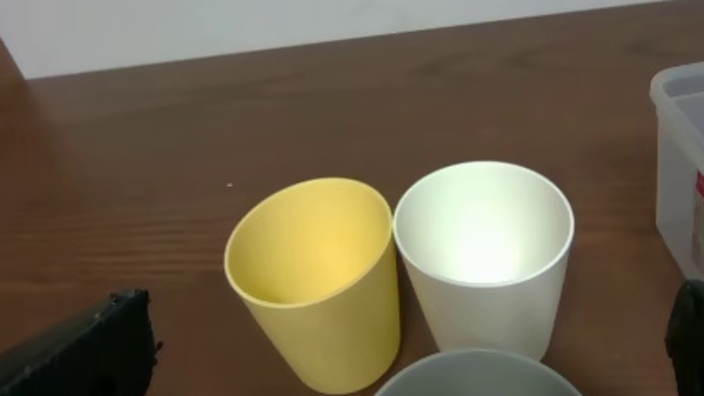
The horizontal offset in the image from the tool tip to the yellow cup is 4.7 centimeters to the left.
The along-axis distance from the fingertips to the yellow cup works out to 14.9 centimeters.
